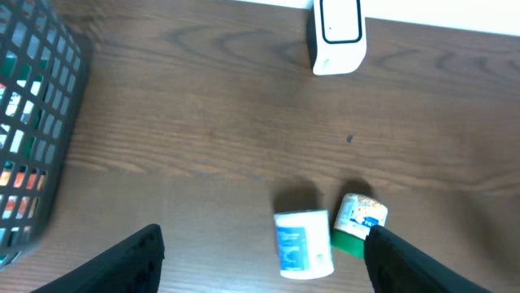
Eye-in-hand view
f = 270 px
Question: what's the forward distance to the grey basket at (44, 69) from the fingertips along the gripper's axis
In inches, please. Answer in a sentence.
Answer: The approach depth from the fingertips to the grey basket at (44, 69) is about 10.9 inches.

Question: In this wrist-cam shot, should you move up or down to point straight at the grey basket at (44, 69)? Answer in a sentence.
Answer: Going by the hand-eye camera, the hand must shift toward the grey basket at (44, 69) up.

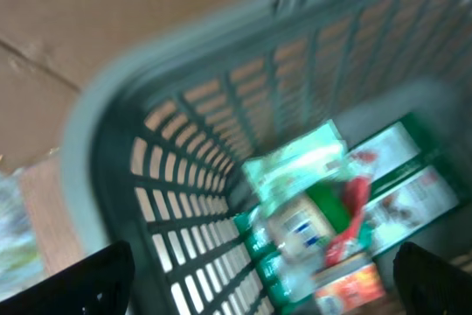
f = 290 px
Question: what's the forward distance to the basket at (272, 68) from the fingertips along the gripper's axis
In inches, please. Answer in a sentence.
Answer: The approach depth from the fingertips to the basket at (272, 68) is about 6.2 inches.

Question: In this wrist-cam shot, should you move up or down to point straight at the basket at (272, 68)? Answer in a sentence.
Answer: Going by the hand-eye camera, the hand must shift toward the basket at (272, 68) up.

